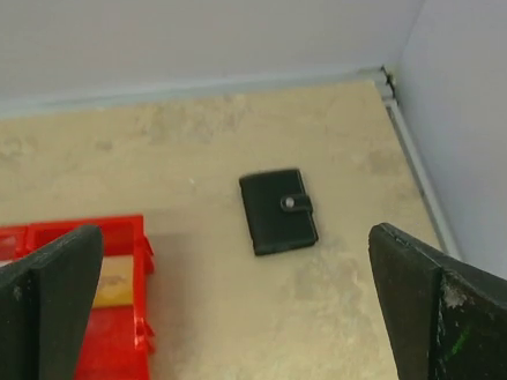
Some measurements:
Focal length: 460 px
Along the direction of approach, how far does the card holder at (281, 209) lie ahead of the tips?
23.7 cm
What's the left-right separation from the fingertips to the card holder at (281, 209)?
5.2 cm right
